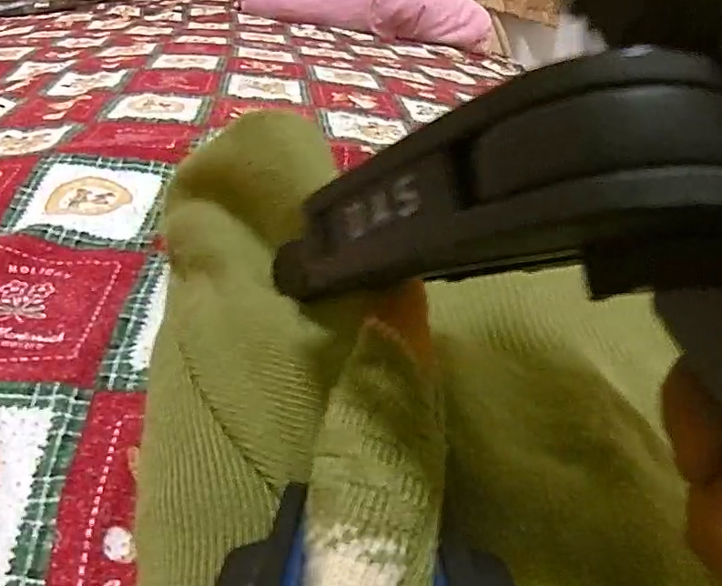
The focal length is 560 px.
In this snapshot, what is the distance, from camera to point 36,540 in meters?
0.12

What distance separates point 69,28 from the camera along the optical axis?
792mm

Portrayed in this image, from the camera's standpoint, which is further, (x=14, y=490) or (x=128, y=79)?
(x=128, y=79)

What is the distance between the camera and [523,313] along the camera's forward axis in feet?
0.70

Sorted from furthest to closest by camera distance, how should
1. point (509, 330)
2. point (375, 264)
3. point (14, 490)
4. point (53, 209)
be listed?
1. point (53, 209)
2. point (509, 330)
3. point (14, 490)
4. point (375, 264)

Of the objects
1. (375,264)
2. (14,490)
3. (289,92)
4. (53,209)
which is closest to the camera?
(375,264)

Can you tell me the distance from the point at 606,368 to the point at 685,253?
15.4 centimetres

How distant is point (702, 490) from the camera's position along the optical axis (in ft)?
0.27

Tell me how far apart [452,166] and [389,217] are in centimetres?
1.3

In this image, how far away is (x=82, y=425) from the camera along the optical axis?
0.16 meters

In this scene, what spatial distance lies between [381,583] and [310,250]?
0.178 feet

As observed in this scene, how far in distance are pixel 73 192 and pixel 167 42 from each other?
543 millimetres

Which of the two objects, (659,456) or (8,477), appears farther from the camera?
(659,456)

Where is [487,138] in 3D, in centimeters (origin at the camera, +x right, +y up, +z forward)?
(1.5, 1.8, 6.3)

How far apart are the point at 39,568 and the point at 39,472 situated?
3.3 centimetres

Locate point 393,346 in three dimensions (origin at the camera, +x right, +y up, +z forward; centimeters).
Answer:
(0.7, -1.1, 11.5)

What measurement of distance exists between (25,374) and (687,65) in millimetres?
201

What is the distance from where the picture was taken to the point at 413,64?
0.83 m

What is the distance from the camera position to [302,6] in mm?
1000

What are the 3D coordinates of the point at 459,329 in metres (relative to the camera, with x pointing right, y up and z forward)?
(0.035, -0.013, 0.198)

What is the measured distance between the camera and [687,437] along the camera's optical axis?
8.5 cm

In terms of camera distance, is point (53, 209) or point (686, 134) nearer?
point (686, 134)

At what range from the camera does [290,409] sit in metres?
0.12
